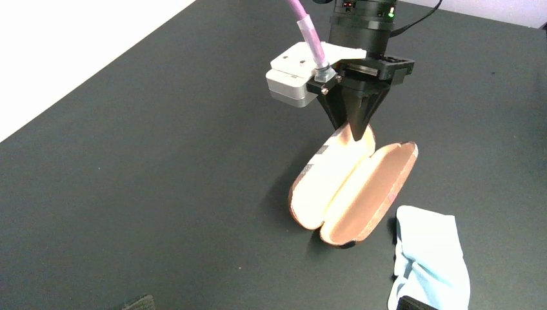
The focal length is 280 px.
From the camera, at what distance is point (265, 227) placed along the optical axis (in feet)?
1.04

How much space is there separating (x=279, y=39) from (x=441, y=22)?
33.4 centimetres

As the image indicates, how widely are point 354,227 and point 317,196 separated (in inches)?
1.89

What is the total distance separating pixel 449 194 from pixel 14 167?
561 millimetres

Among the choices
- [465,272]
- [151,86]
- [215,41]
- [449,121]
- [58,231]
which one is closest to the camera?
[465,272]

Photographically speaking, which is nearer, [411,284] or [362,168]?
[411,284]

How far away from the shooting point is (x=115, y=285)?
11.12 inches

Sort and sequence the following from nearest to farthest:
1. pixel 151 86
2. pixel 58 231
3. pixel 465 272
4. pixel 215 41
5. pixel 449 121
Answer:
pixel 465 272 → pixel 58 231 → pixel 449 121 → pixel 151 86 → pixel 215 41

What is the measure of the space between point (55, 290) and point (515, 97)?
0.66 m

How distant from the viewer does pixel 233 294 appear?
0.28m

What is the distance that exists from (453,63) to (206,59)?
43.5 cm

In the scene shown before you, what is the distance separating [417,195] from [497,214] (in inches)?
3.49

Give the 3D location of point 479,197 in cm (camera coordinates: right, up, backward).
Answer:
(24.5, -4.8, -33.4)

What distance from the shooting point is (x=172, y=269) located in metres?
0.29

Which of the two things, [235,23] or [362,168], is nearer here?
[362,168]

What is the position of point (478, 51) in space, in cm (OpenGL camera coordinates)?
(36.8, 19.1, -50.5)

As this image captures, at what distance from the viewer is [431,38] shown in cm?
53.3

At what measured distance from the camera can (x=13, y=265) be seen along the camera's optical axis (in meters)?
0.29

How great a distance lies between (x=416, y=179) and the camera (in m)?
0.35

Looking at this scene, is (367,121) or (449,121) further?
(449,121)

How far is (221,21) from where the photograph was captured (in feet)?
1.90

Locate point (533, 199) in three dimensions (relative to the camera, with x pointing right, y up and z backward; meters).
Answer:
(0.308, -0.050, -0.332)

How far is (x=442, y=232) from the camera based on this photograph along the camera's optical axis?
30.7 cm
